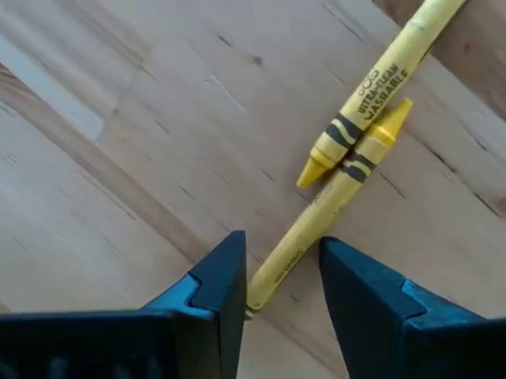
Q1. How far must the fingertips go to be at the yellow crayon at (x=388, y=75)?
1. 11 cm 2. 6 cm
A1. 2. 6 cm

